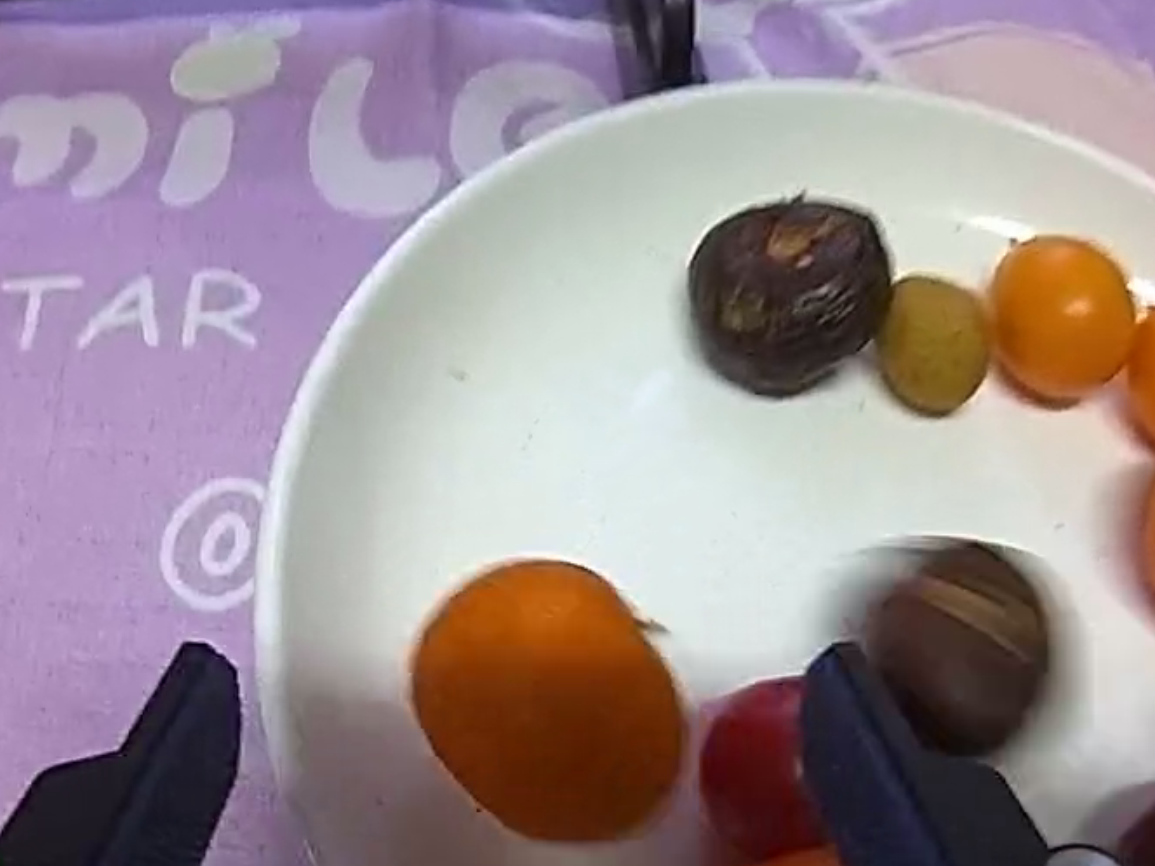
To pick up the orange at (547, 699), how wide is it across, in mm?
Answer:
38 mm
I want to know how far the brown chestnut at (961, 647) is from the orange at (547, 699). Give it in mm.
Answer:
66 mm
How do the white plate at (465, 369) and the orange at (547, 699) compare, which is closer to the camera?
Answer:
the orange
